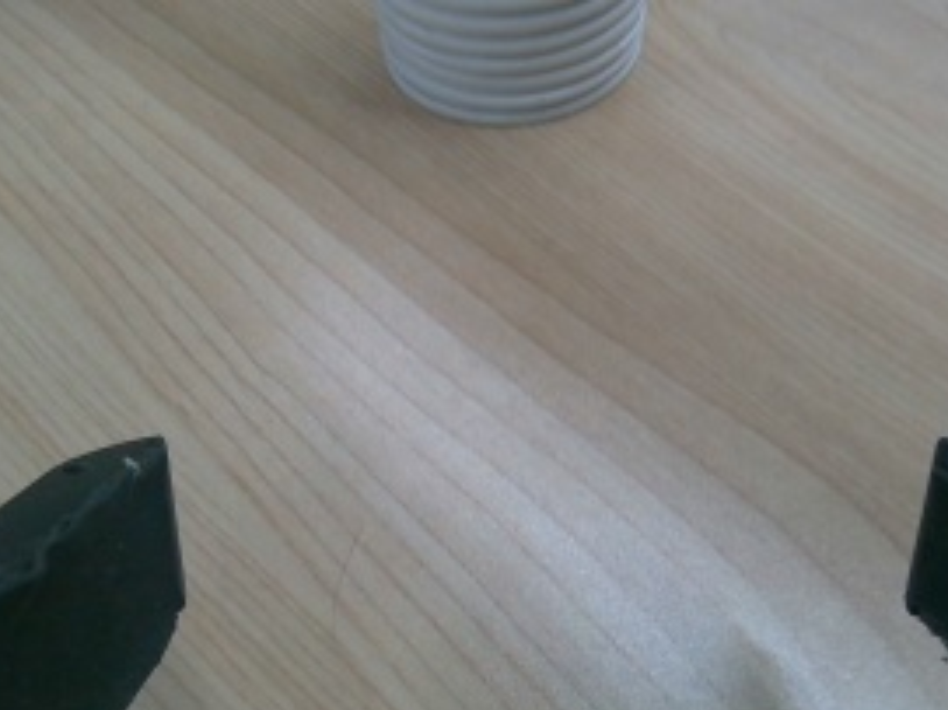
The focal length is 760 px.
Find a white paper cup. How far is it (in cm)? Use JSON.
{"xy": [505, 61], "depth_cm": 17.9}
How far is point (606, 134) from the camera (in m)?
0.192
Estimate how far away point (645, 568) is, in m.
0.136
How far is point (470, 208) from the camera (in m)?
0.183
